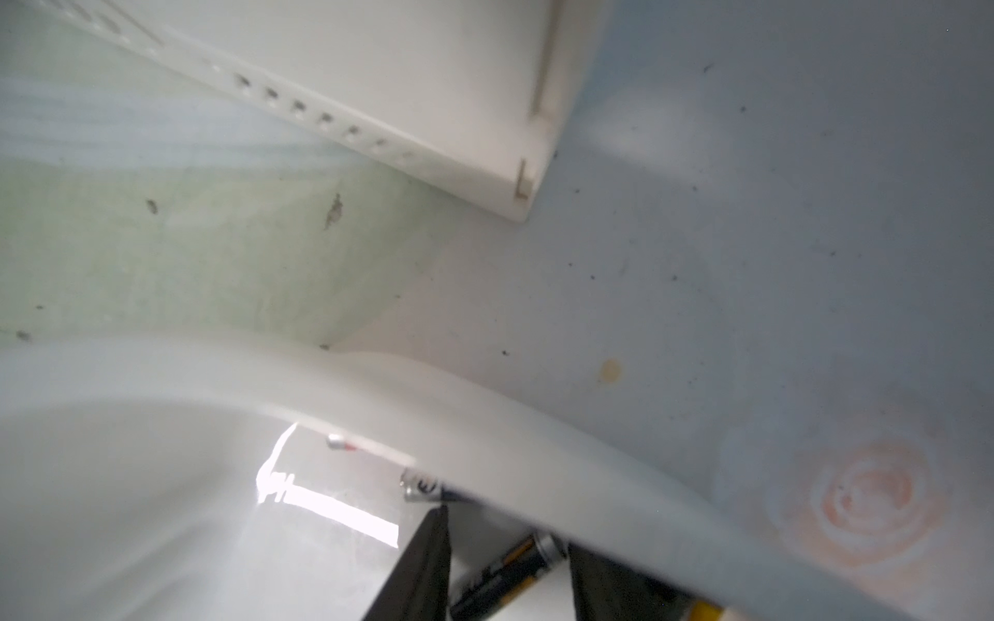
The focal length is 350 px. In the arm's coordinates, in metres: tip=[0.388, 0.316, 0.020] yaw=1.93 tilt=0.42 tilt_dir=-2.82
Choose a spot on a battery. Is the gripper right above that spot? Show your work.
Battery: at (488, 591)
Going straight down, the gripper lands at: (501, 516)
Offset right in the image ~ -0.003 m
Offset up in the image ~ -0.019 m
Image right, in the arm's axes = (cos(yaw), sin(yaw)) = (cos(1.93), sin(1.93)) = (-0.352, 0.936)
Image up, in the arm's axes = (-sin(yaw), cos(yaw)) = (-0.936, -0.352)
Move = offset right * image right + offset up * image up = -0.003 * (-0.352, 0.936) + (-0.019) * (-0.936, -0.352) = (0.019, 0.004) m
Target = tip + move = (0.388, 0.316) + (0.019, 0.004) = (0.407, 0.320) m
Distance to move = sqrt(0.019**2 + 0.004**2) = 0.019 m
Lined up (within 0.02 m)? 0.019 < 0.02, so yes
